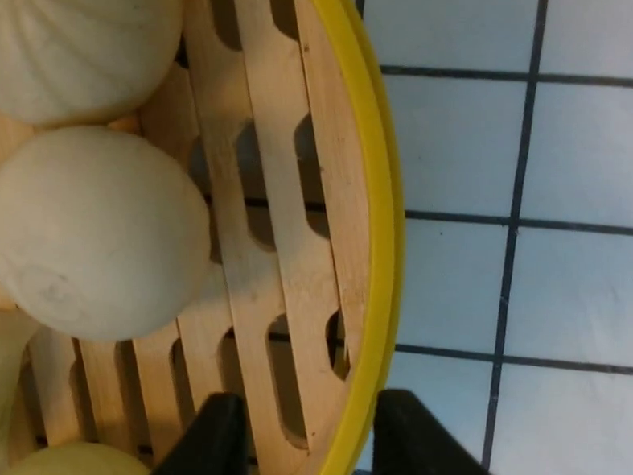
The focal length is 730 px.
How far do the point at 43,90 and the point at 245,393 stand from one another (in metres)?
0.088

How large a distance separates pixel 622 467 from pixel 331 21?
6.10 inches

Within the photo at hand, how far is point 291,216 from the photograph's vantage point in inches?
7.23

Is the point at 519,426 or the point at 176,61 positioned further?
the point at 519,426

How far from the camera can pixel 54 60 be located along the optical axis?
146 millimetres

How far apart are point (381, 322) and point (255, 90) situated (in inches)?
2.73

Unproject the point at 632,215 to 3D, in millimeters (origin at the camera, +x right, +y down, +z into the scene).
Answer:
(86, -6, 205)

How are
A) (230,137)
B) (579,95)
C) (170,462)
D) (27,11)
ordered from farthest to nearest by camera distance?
(579,95), (230,137), (27,11), (170,462)

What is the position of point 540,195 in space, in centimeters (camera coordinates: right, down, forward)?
(6.2, -1.2, 20.6)

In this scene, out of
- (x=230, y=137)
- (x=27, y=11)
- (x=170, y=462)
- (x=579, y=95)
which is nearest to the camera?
(x=170, y=462)

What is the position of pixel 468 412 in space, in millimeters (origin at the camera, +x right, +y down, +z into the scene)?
(44, 51, 215)

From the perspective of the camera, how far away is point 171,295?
0.497 feet

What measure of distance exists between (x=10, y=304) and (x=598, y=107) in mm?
166

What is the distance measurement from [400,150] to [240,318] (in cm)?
6.6

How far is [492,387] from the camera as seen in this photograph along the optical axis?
21.4 centimetres

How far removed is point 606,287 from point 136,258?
5.22 inches

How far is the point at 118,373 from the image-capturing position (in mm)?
187

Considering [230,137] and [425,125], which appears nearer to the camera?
[230,137]

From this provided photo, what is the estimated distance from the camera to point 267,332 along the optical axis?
184 mm

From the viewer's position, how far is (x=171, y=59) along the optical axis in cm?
16.4

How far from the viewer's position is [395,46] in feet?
0.667

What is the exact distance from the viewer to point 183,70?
0.592 ft

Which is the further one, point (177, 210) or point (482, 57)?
point (482, 57)
